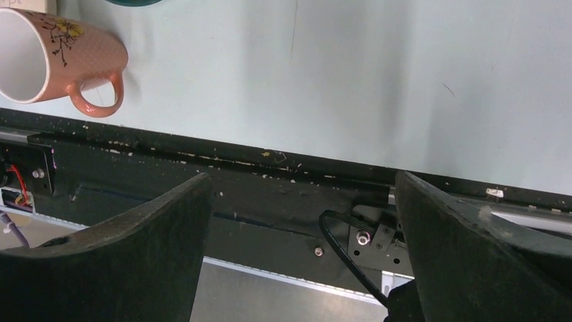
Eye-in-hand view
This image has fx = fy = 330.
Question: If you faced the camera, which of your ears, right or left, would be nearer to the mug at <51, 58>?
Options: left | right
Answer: right

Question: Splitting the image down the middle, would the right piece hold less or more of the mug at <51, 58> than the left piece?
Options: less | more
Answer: less

